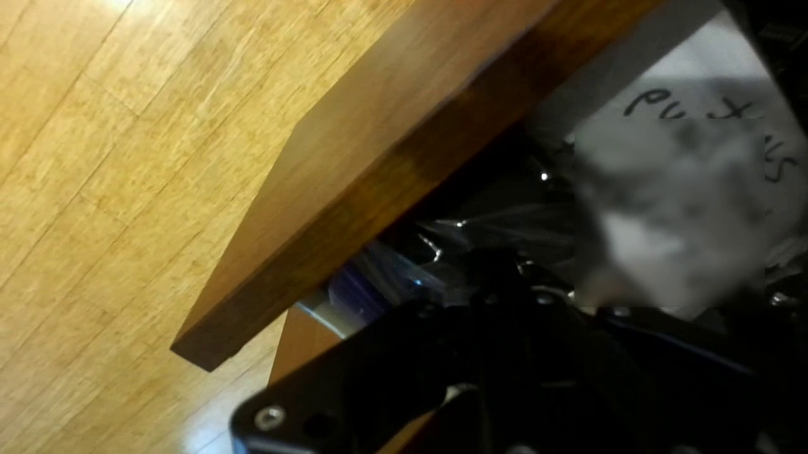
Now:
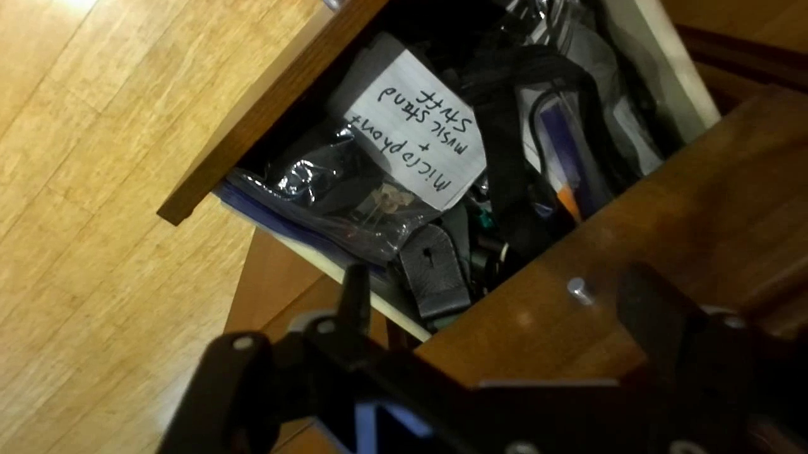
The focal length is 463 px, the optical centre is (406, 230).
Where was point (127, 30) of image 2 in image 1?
[171, 24]
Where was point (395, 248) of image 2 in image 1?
hidden
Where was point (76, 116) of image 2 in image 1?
[113, 119]
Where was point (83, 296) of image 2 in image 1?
[113, 312]
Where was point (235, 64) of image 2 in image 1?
[287, 63]
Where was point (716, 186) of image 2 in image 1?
out of view
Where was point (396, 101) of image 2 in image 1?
[665, 116]
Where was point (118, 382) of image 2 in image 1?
[146, 403]
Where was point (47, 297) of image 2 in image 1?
[76, 311]
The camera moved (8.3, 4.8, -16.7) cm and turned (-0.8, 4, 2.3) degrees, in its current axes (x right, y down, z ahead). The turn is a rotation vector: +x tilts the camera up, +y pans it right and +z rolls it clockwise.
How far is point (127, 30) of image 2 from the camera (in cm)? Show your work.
Match in image 1: (171, 24)
Lens distortion: small
With the camera's turn undone = (171, 24) rotated by (0.8, -4, -2.3) degrees = (118, 18)
Shift in y = 18 - 30 = -12 px
Pixels from centre = 18 - 230 = -212 px
Depth = (focal length * move down - pixels from centre * move ahead) / shift = (463 * 4.8 - (-212) * (-16.7)) / (-12) = (2222.4 - 3540.4) / (-12) = -1318 / (-12) = 109.8 cm
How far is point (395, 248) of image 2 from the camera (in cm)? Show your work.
Match in image 1: hidden, so can't triangulate
Depth by eye ≈ 40.2 cm
